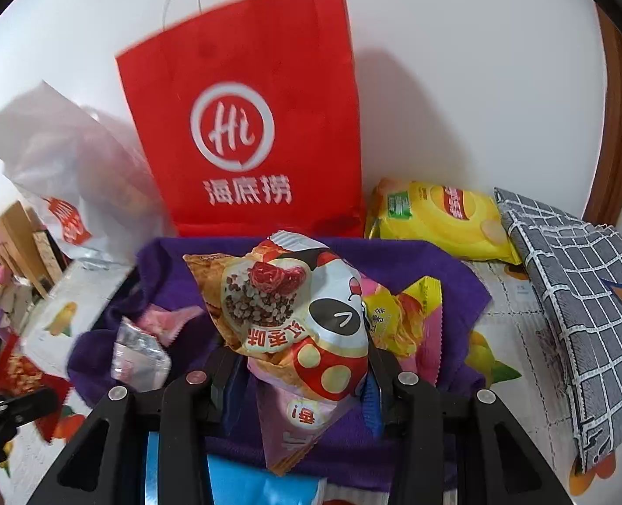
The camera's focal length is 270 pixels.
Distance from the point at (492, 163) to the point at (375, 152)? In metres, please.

0.176m

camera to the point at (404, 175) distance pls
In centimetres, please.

34.4cm

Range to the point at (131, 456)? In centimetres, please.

4.3cm

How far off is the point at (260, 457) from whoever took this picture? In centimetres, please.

11.7cm

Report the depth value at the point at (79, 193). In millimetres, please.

229mm

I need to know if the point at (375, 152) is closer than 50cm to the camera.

yes

